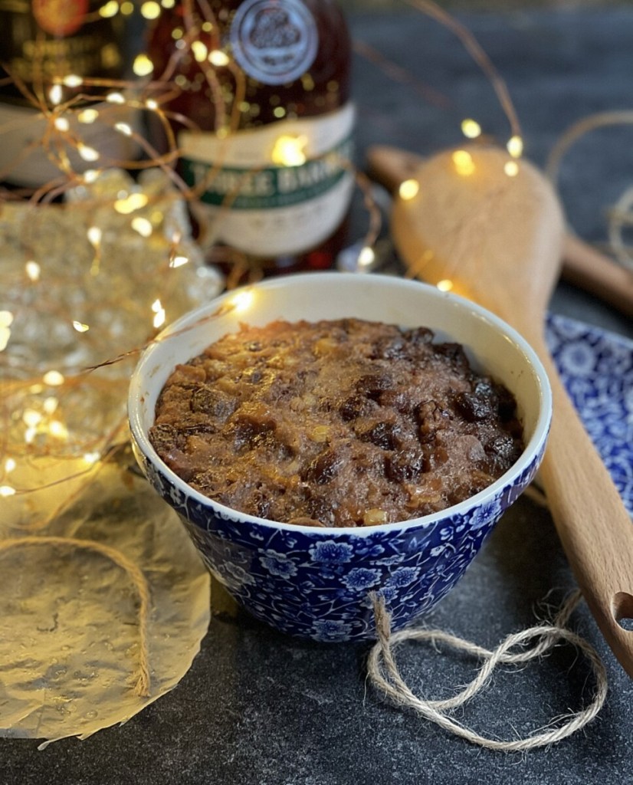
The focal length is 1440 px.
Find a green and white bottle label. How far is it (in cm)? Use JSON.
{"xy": [273, 183], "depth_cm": 64.4}
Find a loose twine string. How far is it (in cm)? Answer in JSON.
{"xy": [490, 659], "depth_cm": 47.5}
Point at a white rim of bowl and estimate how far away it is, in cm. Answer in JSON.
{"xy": [347, 529], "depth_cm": 42.9}
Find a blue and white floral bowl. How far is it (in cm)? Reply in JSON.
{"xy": [361, 555], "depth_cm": 43.3}
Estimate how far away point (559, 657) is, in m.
0.484
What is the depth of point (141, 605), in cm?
49.9
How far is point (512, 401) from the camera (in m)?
0.498
